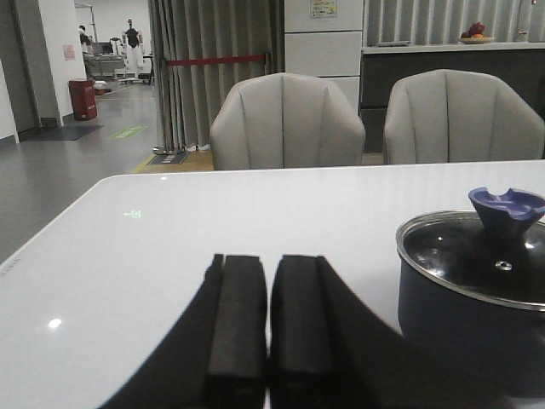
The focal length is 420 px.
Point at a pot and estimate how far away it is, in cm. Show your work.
Location: (472, 285)
Edges: (470, 192), (470, 372)
Apparent size = 372 - 192 = 180 px
Actual size ~ 14.3 cm
Depth = focal length * actual size / apparent size = 420 * 14.3 / 180 = 33.4 cm
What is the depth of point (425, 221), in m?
0.430
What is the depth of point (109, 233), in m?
0.626
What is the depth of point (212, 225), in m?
0.648
